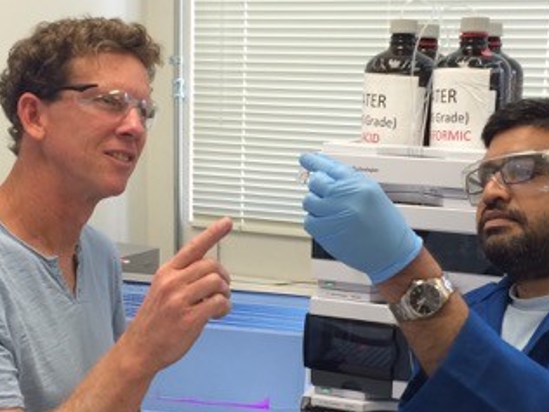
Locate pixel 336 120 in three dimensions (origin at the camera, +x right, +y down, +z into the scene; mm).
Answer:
(217, -294, 2888)

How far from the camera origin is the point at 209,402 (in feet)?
7.18

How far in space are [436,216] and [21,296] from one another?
0.80m

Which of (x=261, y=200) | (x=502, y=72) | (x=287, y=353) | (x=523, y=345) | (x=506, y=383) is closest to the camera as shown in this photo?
(x=506, y=383)

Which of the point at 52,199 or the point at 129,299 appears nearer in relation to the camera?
the point at 52,199

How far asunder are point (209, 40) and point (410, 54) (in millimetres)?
1450

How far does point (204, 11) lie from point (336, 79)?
0.56 meters

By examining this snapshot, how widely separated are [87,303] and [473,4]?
5.93 feet

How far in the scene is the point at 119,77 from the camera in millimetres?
1403

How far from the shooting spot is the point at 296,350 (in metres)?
2.09

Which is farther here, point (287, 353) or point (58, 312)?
point (287, 353)

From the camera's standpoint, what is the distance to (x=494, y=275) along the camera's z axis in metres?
1.61

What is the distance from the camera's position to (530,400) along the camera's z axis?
0.87m

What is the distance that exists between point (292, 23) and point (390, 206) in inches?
80.8

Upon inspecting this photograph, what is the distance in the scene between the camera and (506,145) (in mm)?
1331

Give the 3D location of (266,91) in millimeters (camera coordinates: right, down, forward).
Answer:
(-27, -407, 2981)

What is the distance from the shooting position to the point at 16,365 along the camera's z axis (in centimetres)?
124

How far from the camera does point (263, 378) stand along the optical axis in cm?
214

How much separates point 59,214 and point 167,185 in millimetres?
1718

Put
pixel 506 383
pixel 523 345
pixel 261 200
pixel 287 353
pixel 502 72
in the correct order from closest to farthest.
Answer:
pixel 506 383 < pixel 523 345 < pixel 502 72 < pixel 287 353 < pixel 261 200

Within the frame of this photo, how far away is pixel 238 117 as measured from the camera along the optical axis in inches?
119

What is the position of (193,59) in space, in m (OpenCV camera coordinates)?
(-0.30, -0.53, 3.07)

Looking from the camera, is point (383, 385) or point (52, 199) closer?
point (52, 199)
